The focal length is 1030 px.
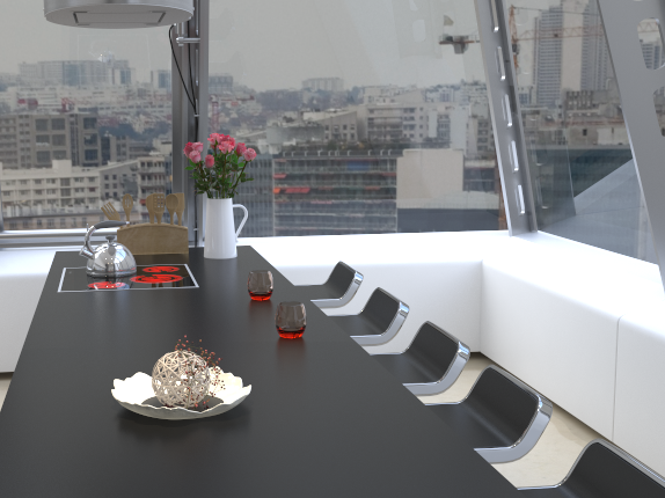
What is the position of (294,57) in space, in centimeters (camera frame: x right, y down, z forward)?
(-23, -115, 619)

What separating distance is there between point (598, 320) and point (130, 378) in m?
2.90

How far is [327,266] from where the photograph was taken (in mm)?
6206

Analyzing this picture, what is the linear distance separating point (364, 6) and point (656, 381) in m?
2.91

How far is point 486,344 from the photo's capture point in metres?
6.37

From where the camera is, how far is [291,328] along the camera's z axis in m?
3.16

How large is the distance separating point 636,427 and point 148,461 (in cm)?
301

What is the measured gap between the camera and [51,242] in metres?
6.19

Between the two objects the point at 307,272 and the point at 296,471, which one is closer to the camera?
the point at 296,471

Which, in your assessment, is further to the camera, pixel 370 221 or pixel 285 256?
pixel 370 221

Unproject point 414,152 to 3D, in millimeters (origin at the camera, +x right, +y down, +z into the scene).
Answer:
(510, -610, 6600)

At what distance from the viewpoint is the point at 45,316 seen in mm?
3492

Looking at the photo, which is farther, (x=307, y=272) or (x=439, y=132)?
(x=439, y=132)

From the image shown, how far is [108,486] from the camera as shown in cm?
190

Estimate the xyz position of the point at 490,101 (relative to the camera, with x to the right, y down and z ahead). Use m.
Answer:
(0.94, -0.89, 6.33)

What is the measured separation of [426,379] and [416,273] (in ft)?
10.5

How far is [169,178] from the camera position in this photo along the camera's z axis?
6331 millimetres

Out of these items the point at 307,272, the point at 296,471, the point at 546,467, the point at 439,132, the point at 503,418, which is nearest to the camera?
the point at 296,471

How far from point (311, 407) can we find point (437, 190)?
4.43 m

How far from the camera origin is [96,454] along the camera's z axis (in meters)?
2.08

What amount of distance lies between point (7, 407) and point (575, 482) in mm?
1312

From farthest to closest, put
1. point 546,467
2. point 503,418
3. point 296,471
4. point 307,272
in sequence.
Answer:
point 307,272 > point 546,467 > point 503,418 > point 296,471

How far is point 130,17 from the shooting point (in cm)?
420
